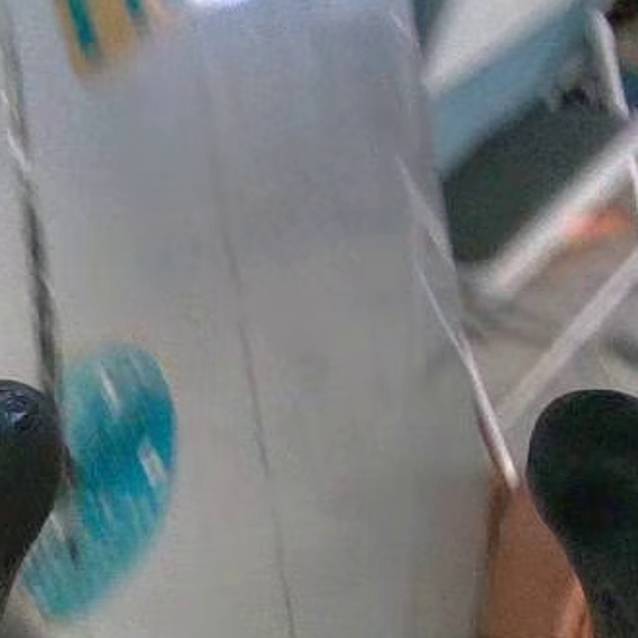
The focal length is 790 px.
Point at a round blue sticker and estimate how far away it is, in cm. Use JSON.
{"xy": [105, 470], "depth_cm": 22.3}
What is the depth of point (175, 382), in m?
0.251
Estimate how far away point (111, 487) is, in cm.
22.5
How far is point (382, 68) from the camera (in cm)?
42.6
